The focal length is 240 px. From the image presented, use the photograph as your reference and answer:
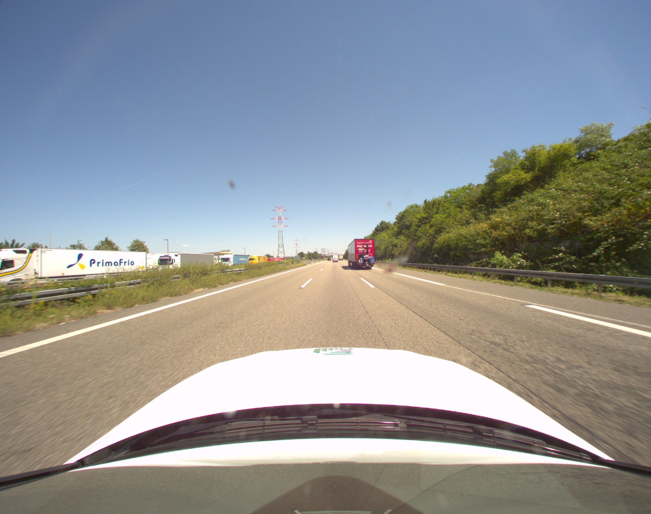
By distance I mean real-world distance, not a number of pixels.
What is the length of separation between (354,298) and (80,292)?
353 inches

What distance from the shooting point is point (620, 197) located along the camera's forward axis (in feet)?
37.6

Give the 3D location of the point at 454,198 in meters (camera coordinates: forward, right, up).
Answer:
(35.93, 18.30, 8.38)

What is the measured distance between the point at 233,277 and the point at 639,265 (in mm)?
20455

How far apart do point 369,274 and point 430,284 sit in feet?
30.9

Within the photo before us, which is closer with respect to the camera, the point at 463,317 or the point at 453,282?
the point at 463,317

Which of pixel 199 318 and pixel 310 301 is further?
pixel 310 301

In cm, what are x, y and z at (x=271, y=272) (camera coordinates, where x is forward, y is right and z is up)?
(2583, -624, -179)

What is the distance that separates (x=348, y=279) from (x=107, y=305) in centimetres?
1275

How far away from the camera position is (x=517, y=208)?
20.5 m

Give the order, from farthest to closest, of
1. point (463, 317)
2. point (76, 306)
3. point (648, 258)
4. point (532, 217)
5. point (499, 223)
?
1. point (499, 223)
2. point (532, 217)
3. point (648, 258)
4. point (76, 306)
5. point (463, 317)

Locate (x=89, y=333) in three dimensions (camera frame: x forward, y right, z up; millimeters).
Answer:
(5172, -5116, -1631)

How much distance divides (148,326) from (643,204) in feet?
59.4

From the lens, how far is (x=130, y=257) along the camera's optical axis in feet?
115

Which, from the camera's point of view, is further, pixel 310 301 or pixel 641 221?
pixel 641 221

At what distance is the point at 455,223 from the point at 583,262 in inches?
736

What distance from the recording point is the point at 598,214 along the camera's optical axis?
1153 cm

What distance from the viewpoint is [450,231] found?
91.4 feet

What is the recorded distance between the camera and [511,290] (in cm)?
1059

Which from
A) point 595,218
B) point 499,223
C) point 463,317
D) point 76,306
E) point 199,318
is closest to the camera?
point 463,317

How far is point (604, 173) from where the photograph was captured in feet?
48.7

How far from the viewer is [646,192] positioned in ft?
31.7

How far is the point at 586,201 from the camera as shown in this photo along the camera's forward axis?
12.7 m
